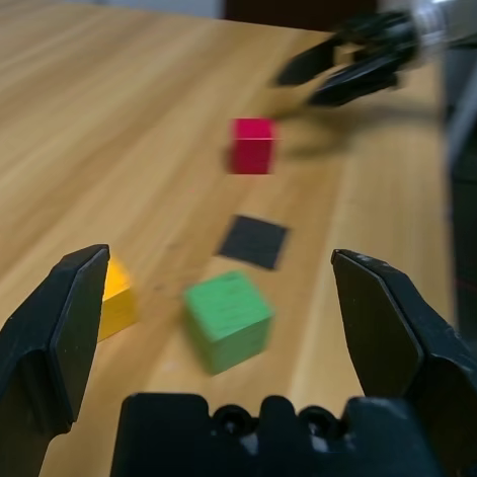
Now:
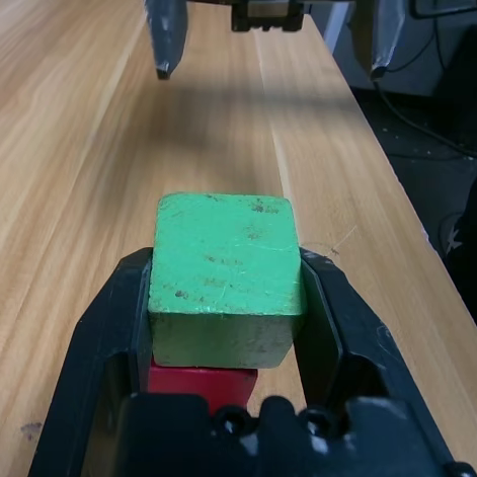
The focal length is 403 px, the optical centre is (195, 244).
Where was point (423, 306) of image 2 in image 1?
[413, 248]
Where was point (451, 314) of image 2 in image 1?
[431, 256]
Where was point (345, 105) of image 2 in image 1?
[427, 118]
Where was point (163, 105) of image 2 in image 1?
[277, 109]
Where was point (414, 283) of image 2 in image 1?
[414, 235]
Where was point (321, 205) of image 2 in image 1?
[368, 183]
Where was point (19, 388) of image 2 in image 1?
[163, 238]
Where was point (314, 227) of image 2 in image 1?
[356, 195]
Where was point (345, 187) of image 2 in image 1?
[394, 175]
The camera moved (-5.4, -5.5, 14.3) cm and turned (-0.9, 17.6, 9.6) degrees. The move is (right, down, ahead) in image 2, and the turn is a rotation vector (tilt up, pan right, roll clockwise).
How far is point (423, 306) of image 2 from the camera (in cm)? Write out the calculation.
In image 1: (413, 248)
Lens distortion: small
Corrected for the turn = (413, 248) rotated by (0.9, -17.6, -9.6) degrees = (270, 219)
Disparity in x = 270 − 423 = -153 px
Pixels from centre = 270 − 195 = 75 px
Depth = (focal length × move right − pixels from centre × move ahead) / disparity = (403 × (-5.4) − 75 × 14.3) / (-153) = (-2176.2 − 1072.5) / (-153) = -3248.7 / (-153) = 21.2 cm
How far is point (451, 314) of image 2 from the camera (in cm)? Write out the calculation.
In image 1: (431, 256)
Lens distortion: small
Corrected for the turn = (431, 256) rotated by (0.9, -17.6, -9.6) degrees = (285, 223)
Disparity in x = 285 − 451 = -166 px
Pixels from centre = 285 − 195 = 90 px
Depth = (focal length × move right − pixels from centre × move ahead) / disparity = (403 × (-5.4) − 90 × 14.3) / (-166) = (-2176.2 − 1287) / (-166) = -3463.2 / (-166) = 20.9 cm
